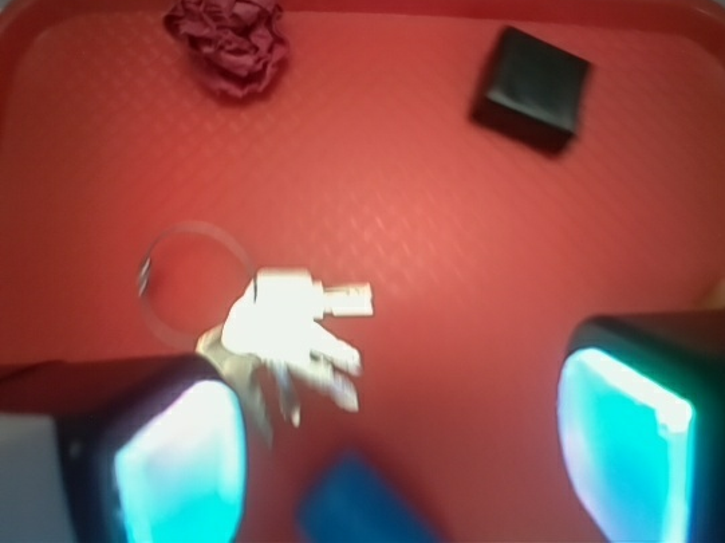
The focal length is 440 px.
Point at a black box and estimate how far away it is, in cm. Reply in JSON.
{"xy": [528, 99], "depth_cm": 20.2}
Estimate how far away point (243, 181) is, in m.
0.202
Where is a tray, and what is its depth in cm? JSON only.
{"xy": [355, 174], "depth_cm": 20.7}
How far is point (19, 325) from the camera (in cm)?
18.2
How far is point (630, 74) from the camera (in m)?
0.230
